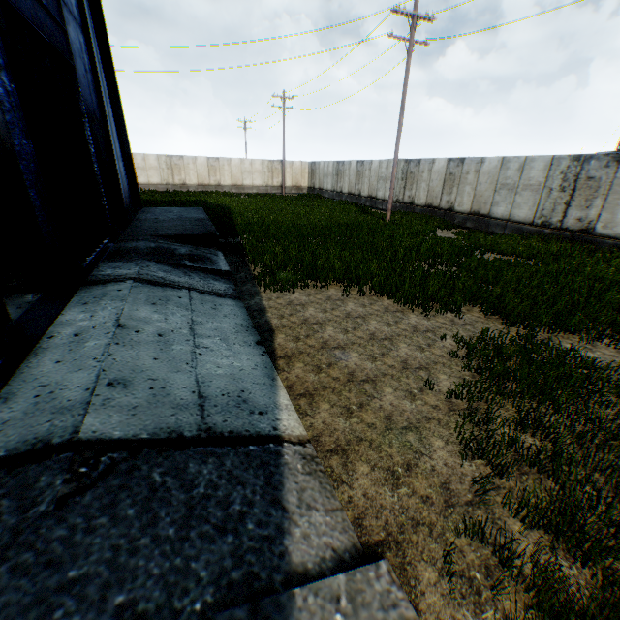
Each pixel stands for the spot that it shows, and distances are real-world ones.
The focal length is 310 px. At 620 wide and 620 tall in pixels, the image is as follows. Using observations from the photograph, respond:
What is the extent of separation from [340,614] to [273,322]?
188 inches

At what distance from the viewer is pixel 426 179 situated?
20281 millimetres

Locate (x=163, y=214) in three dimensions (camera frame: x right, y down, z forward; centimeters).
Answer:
(-698, -454, 1473)

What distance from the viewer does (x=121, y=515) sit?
221cm

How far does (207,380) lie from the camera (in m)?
4.02

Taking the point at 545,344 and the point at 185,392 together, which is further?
the point at 545,344

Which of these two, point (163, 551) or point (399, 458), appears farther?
point (399, 458)

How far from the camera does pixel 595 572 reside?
7.77 feet

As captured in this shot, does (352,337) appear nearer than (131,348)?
No

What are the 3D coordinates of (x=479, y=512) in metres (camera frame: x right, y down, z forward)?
(1.57, 1.89, 2.88)

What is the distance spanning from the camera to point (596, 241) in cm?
1228

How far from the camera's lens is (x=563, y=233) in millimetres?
13320

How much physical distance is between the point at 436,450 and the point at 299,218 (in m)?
15.9

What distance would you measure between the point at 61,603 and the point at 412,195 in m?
23.8

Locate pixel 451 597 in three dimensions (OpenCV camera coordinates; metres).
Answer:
(1.03, 2.08, 2.25)

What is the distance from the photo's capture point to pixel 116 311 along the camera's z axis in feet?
16.3

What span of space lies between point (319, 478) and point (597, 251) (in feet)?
46.5

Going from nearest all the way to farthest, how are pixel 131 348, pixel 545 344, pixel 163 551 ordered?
pixel 163 551 < pixel 131 348 < pixel 545 344

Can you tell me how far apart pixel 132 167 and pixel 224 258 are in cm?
1010

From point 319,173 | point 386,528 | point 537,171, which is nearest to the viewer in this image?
point 386,528

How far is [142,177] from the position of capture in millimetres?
32438

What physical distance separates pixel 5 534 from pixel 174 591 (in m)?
1.14

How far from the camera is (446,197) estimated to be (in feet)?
62.3
